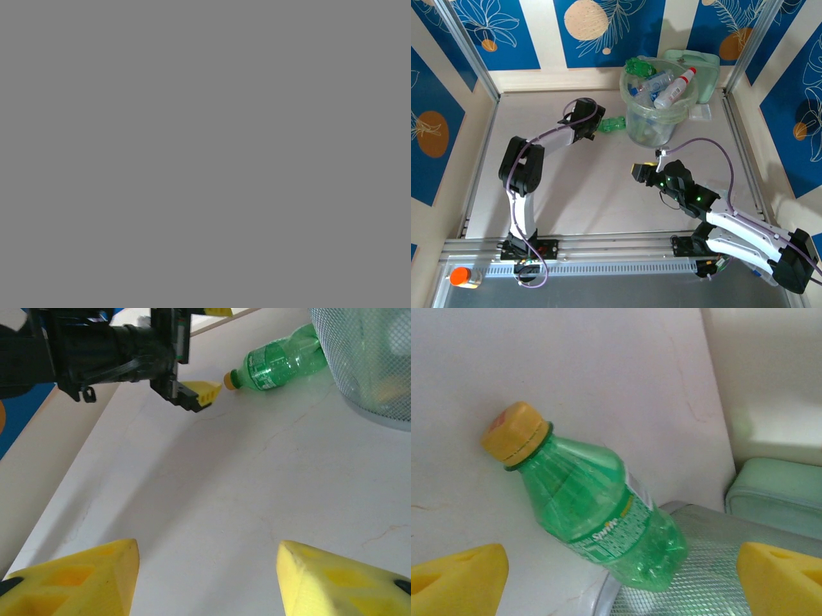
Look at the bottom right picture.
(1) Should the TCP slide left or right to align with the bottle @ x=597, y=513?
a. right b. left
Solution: b. left
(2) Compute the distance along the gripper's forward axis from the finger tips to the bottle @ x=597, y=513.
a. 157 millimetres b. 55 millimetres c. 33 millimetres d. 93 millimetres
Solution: c. 33 millimetres
